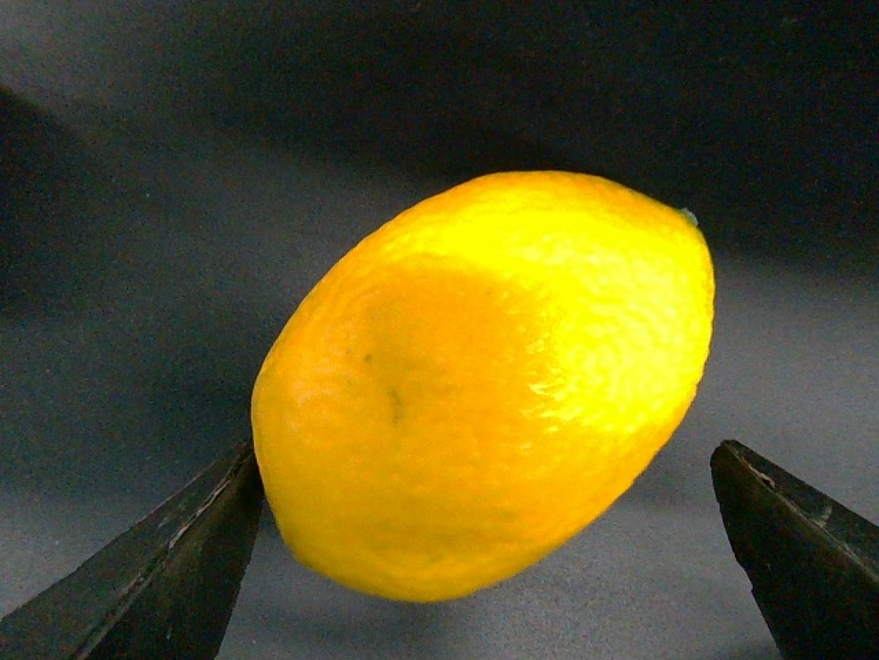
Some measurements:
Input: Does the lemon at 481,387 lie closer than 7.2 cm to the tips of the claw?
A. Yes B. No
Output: A
